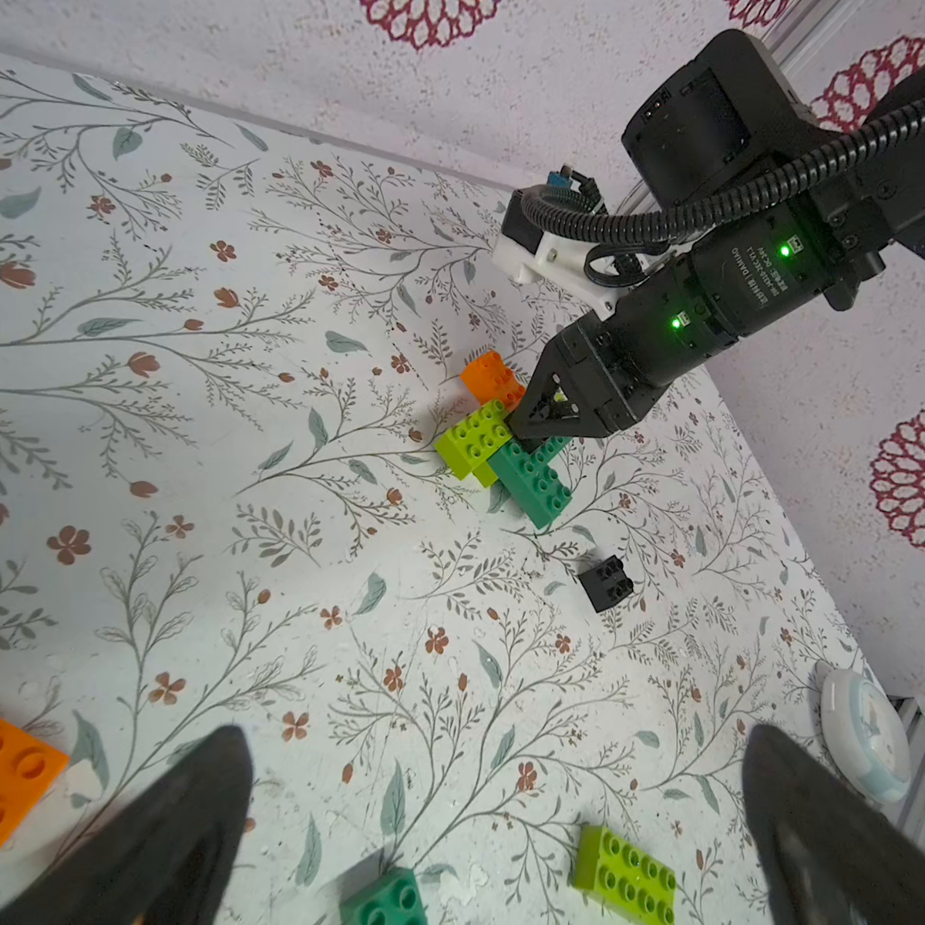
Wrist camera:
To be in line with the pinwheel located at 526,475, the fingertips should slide 1.6 cm right.
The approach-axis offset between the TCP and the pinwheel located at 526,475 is 27.6 cm.
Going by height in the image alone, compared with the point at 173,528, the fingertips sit lower.
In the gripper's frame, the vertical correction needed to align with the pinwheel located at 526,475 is 9.7 cm down.
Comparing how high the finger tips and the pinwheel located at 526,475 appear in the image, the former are lower.
